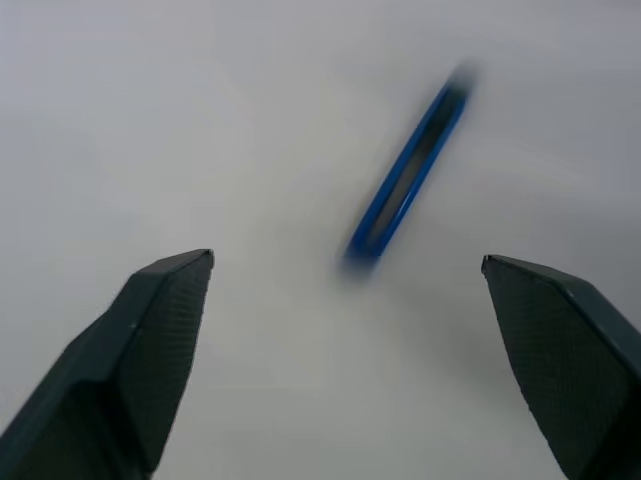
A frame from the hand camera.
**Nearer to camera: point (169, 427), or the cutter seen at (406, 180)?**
Point (169, 427)

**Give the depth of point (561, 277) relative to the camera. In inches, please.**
Approx. 2.9 inches

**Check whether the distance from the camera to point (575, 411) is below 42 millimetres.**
No

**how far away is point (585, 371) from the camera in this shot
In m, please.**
Approx. 0.064 metres

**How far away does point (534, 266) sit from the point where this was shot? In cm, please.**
Approx. 8.7 centimetres

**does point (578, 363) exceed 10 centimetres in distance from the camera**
No

